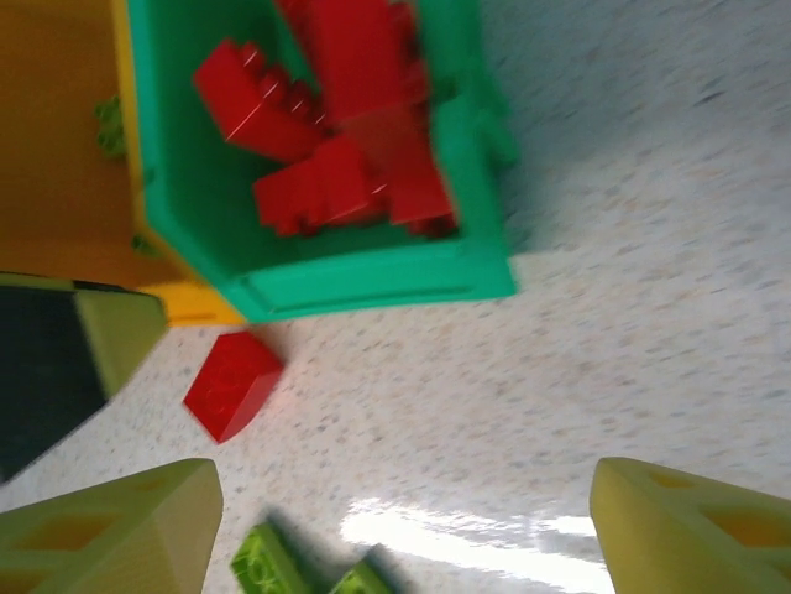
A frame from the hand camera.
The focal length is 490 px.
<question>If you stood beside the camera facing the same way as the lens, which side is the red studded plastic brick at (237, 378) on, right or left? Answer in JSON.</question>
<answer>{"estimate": "left"}</answer>
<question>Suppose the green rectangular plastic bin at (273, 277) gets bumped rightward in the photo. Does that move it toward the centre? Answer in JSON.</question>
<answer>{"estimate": "yes"}</answer>
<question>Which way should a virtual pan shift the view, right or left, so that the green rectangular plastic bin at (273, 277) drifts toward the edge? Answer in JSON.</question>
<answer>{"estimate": "right"}</answer>
